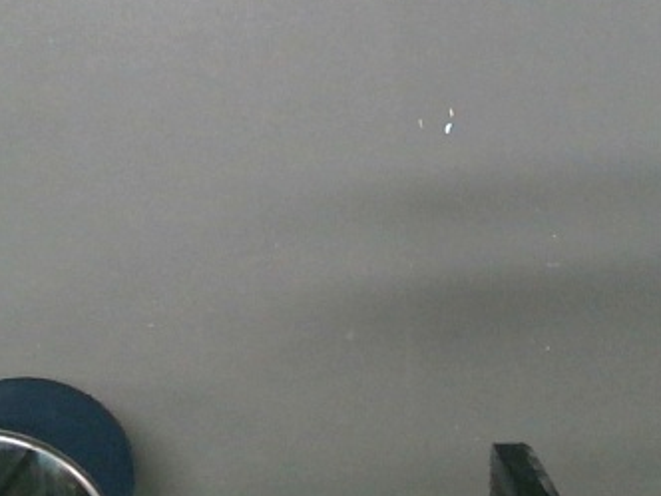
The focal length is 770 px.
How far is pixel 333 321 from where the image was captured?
0.564m

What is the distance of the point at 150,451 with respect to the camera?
23.24 inches

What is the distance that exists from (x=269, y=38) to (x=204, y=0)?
4.9cm

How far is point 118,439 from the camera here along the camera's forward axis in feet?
1.891

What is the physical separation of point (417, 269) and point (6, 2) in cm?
33.0

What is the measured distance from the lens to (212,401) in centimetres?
58.0

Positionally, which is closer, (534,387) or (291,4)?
(291,4)

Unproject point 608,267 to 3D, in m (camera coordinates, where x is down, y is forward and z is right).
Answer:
(0.014, 0.559, 0.199)

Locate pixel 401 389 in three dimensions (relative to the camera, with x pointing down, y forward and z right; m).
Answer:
(0.104, 0.582, 0.052)

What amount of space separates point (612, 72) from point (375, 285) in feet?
0.716

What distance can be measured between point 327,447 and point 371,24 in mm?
313

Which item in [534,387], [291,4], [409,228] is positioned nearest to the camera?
[291,4]

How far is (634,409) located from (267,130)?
1.137 feet

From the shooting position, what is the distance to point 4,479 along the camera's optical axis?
0.140 metres

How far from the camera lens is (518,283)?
1.838 feet

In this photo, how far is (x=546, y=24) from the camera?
1.659 feet

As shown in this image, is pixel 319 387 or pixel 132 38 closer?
pixel 132 38

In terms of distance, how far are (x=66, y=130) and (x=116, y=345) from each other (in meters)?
0.160

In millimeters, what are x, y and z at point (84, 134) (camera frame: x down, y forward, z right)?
(-77, 517, -167)

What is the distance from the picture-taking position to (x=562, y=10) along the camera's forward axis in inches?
19.82

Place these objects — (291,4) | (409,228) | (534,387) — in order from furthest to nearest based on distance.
(534,387) → (409,228) → (291,4)

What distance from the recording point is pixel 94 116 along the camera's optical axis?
0.514 meters

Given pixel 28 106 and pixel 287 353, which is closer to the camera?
pixel 28 106
